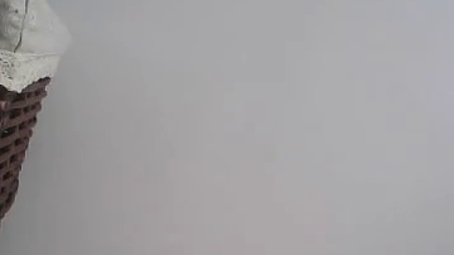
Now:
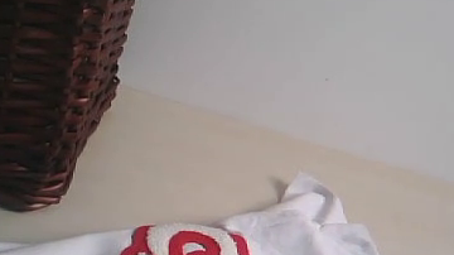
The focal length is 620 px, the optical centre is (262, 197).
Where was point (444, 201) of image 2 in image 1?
out of view
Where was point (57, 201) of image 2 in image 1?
out of view
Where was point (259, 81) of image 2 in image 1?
out of view
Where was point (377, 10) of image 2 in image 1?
[222, 251]
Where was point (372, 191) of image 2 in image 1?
out of view
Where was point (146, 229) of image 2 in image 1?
out of view
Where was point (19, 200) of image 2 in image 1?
out of view
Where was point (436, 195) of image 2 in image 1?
out of view
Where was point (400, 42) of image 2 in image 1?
out of view
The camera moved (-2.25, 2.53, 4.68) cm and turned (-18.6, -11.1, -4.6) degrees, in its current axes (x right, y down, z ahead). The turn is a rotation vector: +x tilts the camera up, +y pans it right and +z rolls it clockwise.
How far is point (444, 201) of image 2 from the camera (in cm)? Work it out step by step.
Match in image 1: out of view, so can't triangulate
Depth by eye: about 70.7 cm
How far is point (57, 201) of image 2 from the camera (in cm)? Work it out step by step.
Match in image 1: out of view, so can't triangulate
Depth by eye: about 49.4 cm
